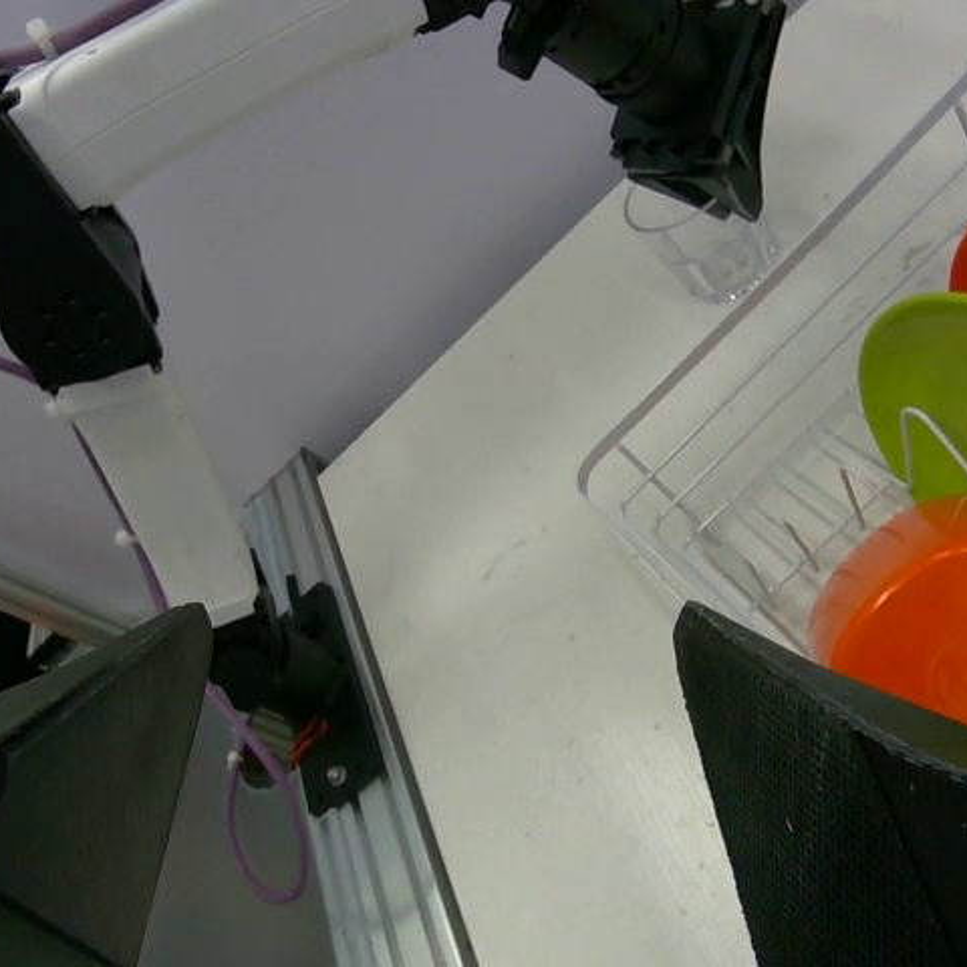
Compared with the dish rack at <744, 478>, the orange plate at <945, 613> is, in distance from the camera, closer.
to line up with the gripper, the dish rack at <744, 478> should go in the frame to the left.
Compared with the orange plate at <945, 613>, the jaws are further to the left in the image.
